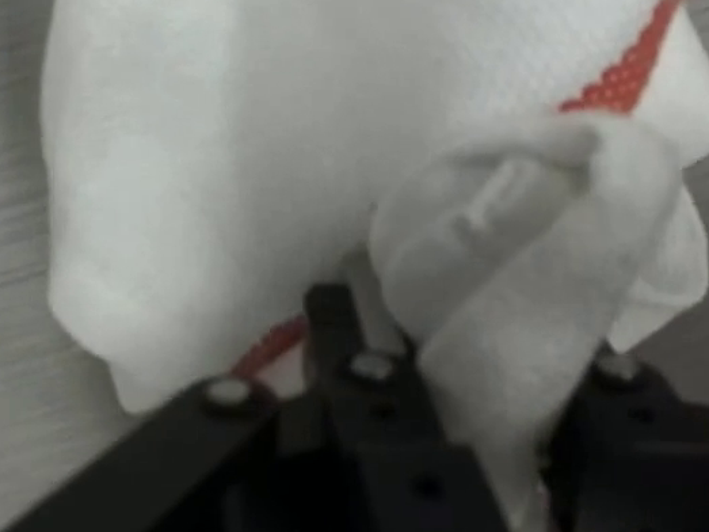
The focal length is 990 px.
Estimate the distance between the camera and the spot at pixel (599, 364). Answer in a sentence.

In camera coordinates, the spot at pixel (599, 364) has a depth of 5.4 inches.

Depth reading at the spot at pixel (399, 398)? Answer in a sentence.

The distance between the lens and the spot at pixel (399, 398) is 4.8 inches.

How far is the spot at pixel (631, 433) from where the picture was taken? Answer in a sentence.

The spot at pixel (631, 433) lies at roughly 4.8 inches from the camera.

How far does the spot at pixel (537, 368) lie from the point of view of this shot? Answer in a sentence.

From where the picture was taken, the spot at pixel (537, 368) is about 5.1 inches away.

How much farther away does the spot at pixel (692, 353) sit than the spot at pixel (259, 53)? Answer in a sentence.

Along the optical axis, the spot at pixel (692, 353) is offset behind the spot at pixel (259, 53) by 3.0 inches.

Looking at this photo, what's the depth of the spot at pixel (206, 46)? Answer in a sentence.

Along the camera's viewing axis, the spot at pixel (206, 46) is 6.0 inches out.

